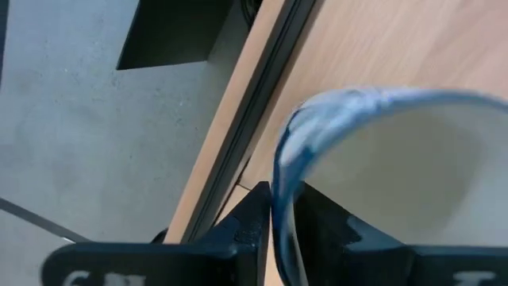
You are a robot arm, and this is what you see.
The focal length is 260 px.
What translation, sideways and vertical only, points the jaws at the wooden board at column 417, row 43, in mm? -> 86 mm right, 61 mm up
Distance from the jaw tips to the wooden board at column 417, row 43 along the approach axis, in mm? -> 69 mm
